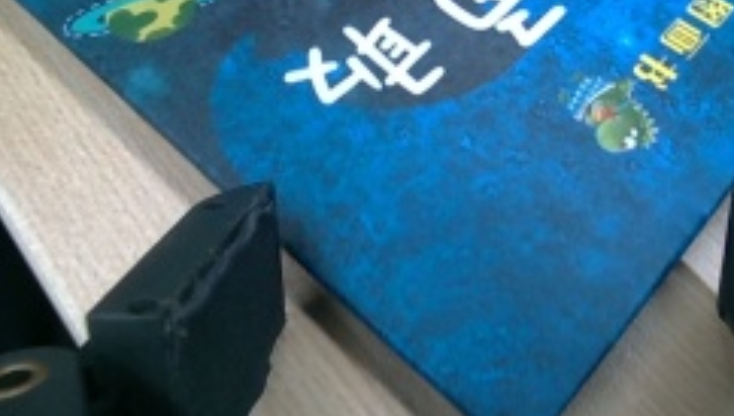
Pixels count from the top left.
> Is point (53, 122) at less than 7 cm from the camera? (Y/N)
N.
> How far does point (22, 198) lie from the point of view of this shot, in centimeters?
Around 12.5 cm.
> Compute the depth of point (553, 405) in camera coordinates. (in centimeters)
It's about 9.1 cm away.
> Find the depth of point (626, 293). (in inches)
Its depth is about 3.8 in.
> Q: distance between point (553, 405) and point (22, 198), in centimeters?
Approximately 9.7 cm.
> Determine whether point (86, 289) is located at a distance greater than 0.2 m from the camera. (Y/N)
N.
